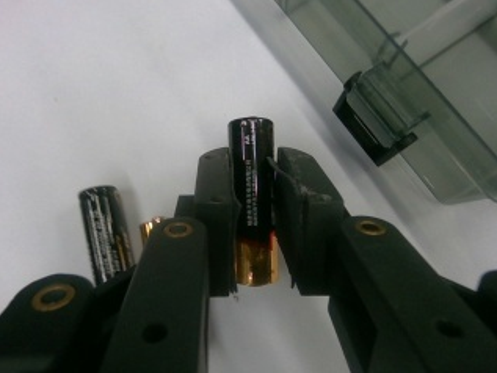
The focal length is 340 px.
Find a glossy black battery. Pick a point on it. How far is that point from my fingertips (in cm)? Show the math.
Where the fingertips would meet: at (255, 204), depth ≈ 11.2 cm
Glossy black battery: at (105, 226), depth ≈ 12.1 cm
Forward = object depth − fingertip depth = 12.1 − 11.2 = 0.9 cm
Right of the fingertips ≈ -5.2 cm
Down from the fingertips ≈ 0.8 cm
Distance = √(forward² + right² + down²) = √(0.9² + (-5.2)² + 0.8²) = 5.3 cm
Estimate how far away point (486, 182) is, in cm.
8.5
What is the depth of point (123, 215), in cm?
12.6
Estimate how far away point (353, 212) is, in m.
0.122
